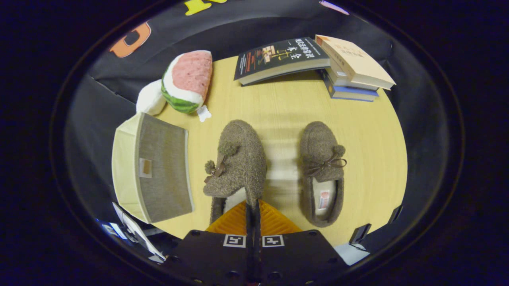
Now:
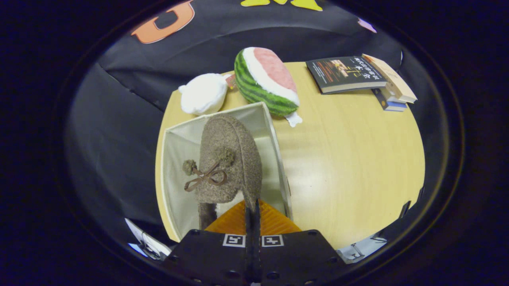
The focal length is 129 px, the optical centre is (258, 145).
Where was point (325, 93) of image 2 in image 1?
[245, 85]
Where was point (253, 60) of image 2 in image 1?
[170, 69]
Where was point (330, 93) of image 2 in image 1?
[251, 84]
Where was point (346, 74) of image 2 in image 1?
[269, 60]
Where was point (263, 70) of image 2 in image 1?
[171, 77]
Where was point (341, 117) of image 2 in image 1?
[252, 109]
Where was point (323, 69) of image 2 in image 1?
[248, 59]
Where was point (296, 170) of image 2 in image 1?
[194, 161]
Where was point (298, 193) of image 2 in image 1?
[193, 181]
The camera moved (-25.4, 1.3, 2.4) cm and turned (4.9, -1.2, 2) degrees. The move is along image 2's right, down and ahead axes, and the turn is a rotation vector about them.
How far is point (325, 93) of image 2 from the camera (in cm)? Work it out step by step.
Same point in image 1: (245, 85)
Lens distortion: too large to triangulate
Depth ≈ 33.9 cm
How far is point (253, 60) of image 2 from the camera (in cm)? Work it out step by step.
Same point in image 1: (170, 69)
Lens distortion: too large to triangulate
Depth ≈ 24.4 cm
